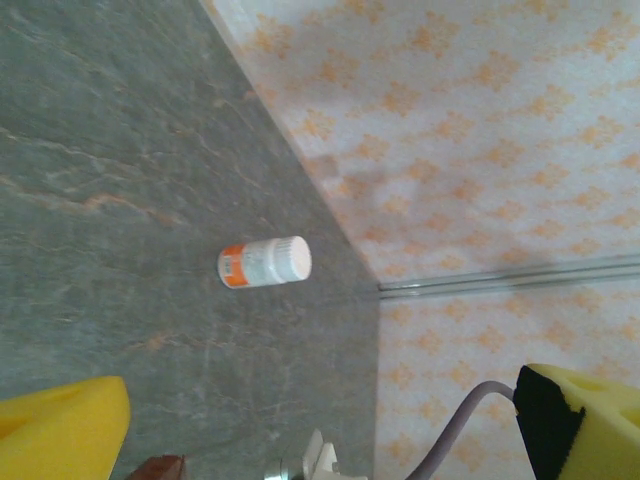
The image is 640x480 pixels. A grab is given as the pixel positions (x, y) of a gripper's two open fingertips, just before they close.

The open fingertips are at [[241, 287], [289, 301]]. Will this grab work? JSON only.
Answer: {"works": false, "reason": "slips"}

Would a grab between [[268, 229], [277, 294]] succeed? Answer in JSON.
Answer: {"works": true}

